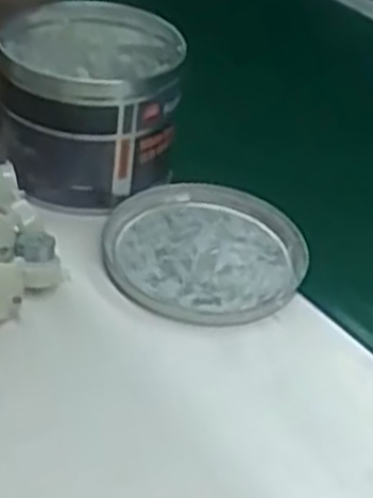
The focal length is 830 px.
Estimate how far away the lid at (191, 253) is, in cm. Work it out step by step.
Opposite edges: (101, 253), (309, 253)
Physical size ≈ 13.9 cm
Apparent size = 309 - 101 = 208 px
Distance from the camera = focal length × physical size / apparent size = 830 × 13.9 / 208 = 55.5 cm
